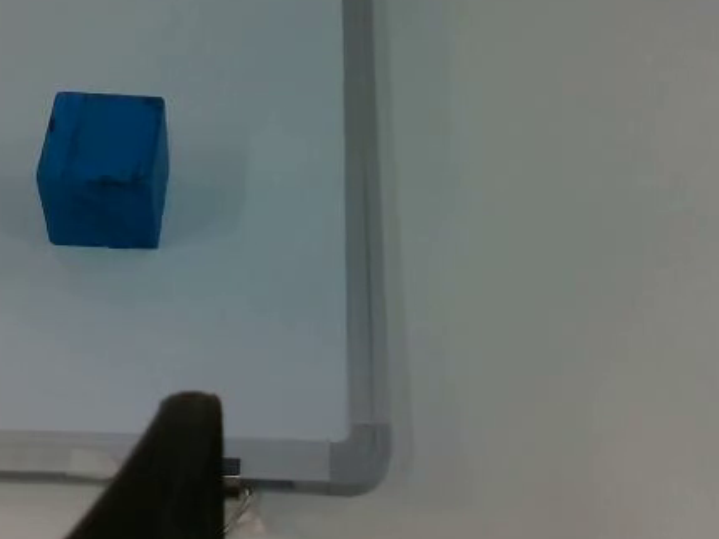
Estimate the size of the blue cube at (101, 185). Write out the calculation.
Physical span ≈ 6.8 cm
Opposite edges: (99, 246), (106, 94)
Apparent span = √((106 − 99)² + (246 − 94)²) = 152 px
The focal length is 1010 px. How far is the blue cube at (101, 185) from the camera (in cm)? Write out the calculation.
Distance from the camera = focal length × physical span ÷ apparent span = 1010 × 6.8 ÷ 152 = 45.2 cm
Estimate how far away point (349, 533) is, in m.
0.386
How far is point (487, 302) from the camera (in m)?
0.451
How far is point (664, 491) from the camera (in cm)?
39.7
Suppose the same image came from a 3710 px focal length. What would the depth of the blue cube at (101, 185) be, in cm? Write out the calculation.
Distance from the camera = focal length × physical span ÷ apparent span = 3710 × 6.8 ÷ 152 = 166.0 cm
